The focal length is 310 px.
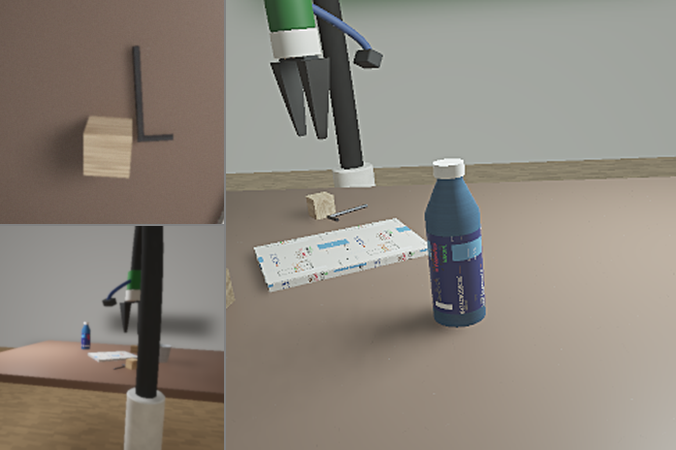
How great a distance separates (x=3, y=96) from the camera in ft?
0.842

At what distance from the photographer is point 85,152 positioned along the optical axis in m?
0.230

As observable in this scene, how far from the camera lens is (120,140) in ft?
0.738

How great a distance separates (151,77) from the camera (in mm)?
244
